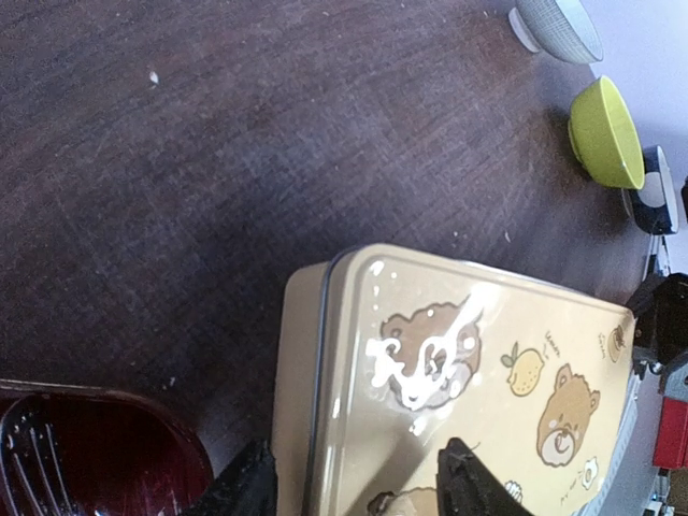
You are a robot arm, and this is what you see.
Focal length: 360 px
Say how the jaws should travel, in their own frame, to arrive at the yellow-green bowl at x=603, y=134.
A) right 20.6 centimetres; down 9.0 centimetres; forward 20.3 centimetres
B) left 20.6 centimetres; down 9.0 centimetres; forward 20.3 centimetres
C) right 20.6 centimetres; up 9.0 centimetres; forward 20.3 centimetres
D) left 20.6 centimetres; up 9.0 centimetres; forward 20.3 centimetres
C)

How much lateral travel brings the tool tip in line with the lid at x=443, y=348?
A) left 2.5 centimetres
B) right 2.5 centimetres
B)

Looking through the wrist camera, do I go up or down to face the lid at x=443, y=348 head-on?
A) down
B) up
B)

